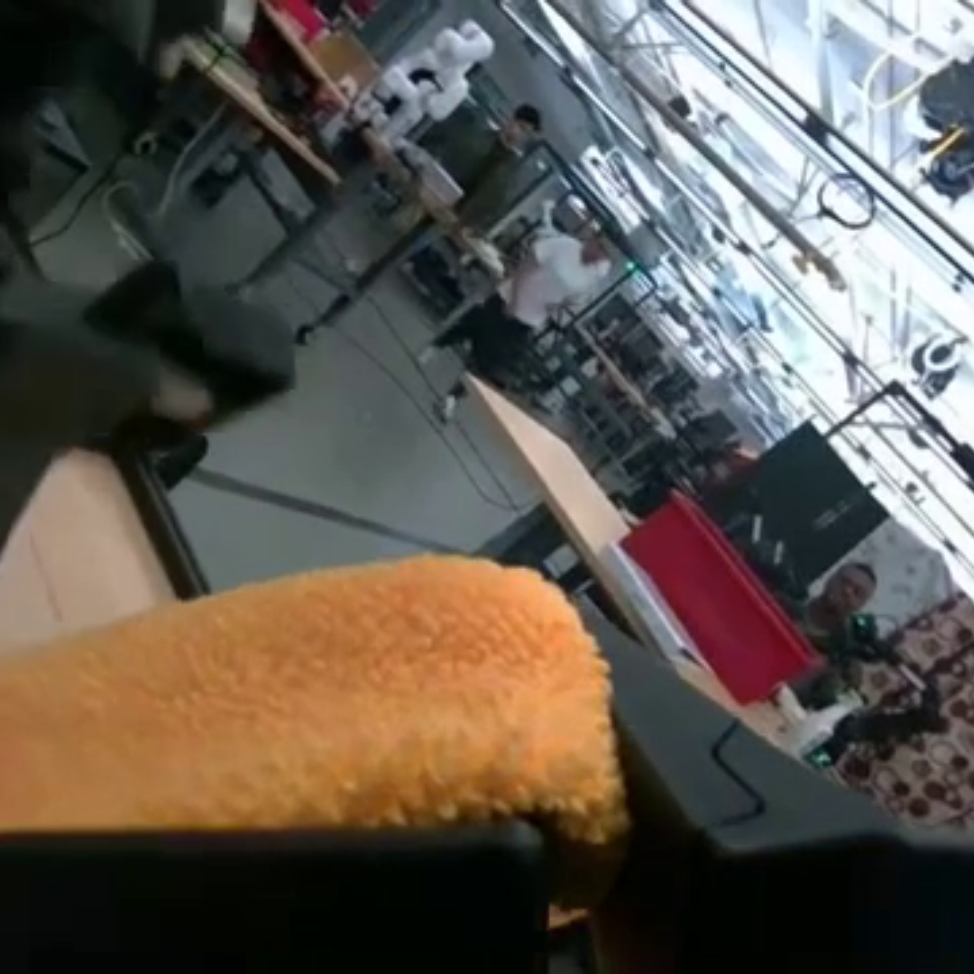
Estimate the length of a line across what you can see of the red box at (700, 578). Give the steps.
Real size: about 50.2 cm
Edge pixels: (652, 515), (780, 682)
Size in the image = sqrt((780 - 652)^2 + (682 - 515)^2) = 210 px
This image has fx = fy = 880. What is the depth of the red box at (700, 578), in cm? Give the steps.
Depth = focal length * real size / size in the image = 880 * 50.2 / 210 = 210.4 cm
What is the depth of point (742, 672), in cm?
209.7
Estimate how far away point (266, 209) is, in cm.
420.9
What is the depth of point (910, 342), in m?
4.337
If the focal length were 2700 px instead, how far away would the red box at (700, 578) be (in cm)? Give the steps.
Depth = focal length * real size / size in the image = 2700 * 50.2 / 210 = 645.4 cm
